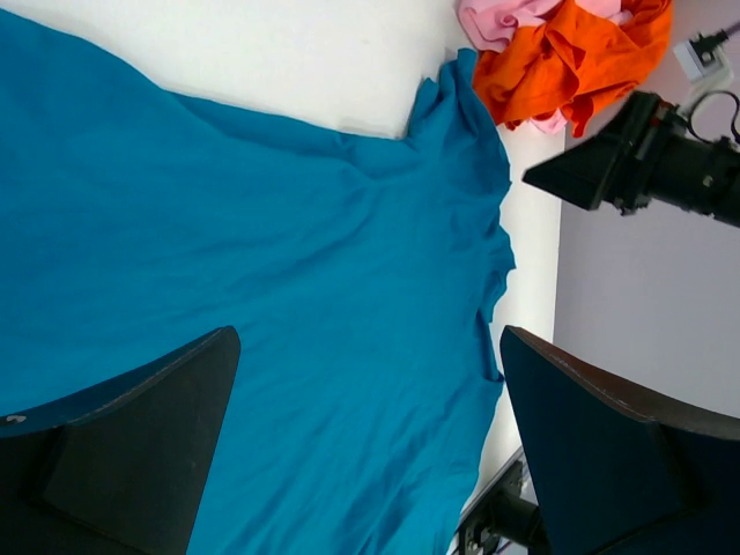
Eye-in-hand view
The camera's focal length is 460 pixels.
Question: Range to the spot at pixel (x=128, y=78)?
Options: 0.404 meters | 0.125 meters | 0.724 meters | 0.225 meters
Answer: 0.225 meters

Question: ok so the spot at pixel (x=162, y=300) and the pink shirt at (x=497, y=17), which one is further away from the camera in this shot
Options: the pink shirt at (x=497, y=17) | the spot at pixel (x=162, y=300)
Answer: the pink shirt at (x=497, y=17)

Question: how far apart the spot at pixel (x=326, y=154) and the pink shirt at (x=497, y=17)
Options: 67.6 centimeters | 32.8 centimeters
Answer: 32.8 centimeters

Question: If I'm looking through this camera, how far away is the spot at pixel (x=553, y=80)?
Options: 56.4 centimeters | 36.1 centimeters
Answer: 56.4 centimeters

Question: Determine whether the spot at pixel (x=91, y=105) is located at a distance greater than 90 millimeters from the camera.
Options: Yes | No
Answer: Yes

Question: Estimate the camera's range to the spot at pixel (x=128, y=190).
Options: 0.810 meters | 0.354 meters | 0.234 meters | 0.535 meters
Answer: 0.234 meters

